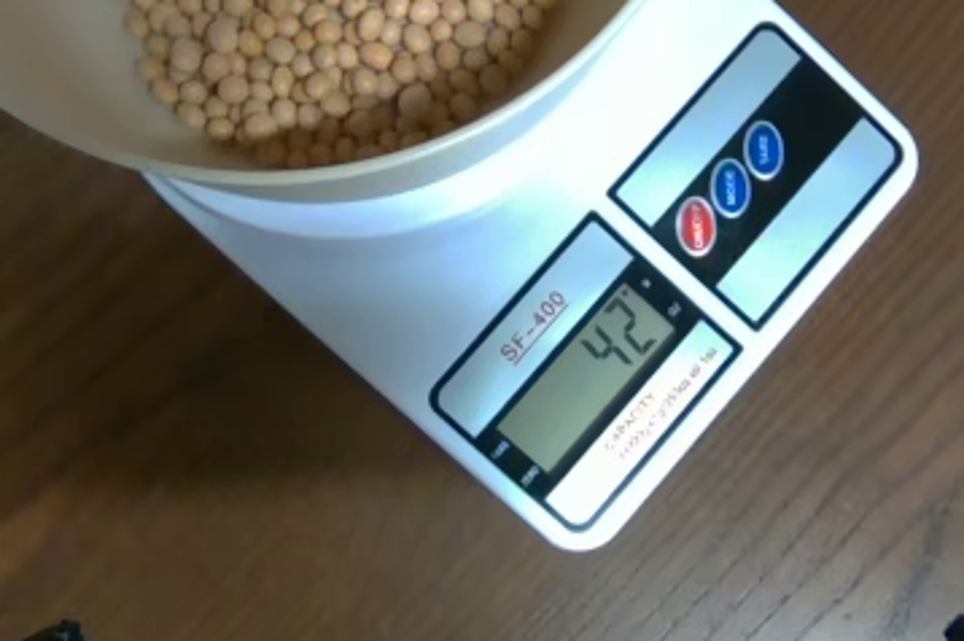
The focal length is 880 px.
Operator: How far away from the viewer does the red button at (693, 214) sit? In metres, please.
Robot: about 0.242 m
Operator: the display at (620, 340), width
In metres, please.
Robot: about 0.019 m
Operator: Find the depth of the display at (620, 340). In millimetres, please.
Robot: about 238 mm
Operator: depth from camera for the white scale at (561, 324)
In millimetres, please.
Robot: about 237 mm
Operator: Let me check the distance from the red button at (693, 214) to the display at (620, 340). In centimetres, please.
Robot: about 4.1 cm
